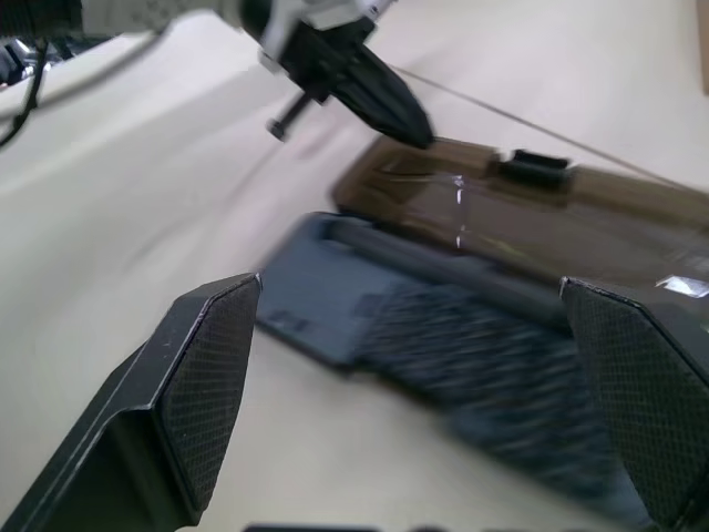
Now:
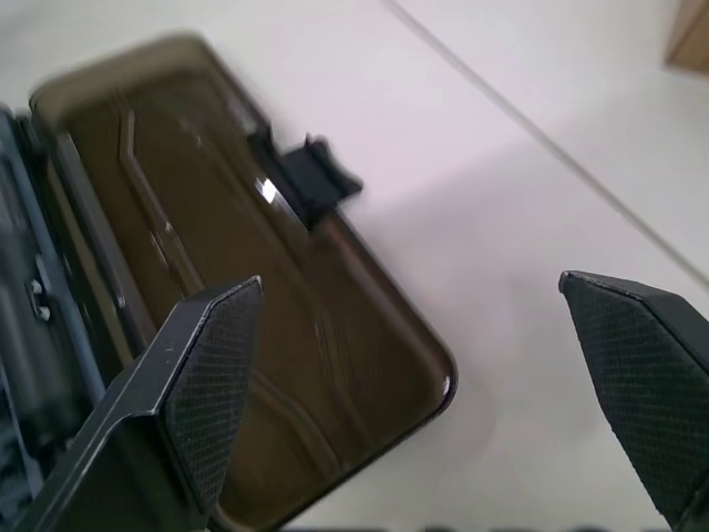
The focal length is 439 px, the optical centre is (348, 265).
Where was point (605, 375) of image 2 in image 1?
on the gripper
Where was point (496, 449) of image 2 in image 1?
hidden
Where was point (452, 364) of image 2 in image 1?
hidden
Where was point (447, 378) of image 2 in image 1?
hidden
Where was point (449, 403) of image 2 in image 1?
hidden
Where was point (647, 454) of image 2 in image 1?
on the gripper
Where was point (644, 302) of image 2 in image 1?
on the gripper
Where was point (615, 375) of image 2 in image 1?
on the gripper
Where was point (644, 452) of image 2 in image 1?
on the gripper
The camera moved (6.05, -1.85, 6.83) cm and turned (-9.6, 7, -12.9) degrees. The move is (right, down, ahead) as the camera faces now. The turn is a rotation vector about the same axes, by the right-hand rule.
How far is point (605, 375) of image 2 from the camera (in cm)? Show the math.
In image 1: it moves with the camera, so can't triangulate
Depth: about 8.5 cm
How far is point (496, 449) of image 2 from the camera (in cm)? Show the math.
In image 1: hidden, so can't triangulate
Depth: about 12.6 cm
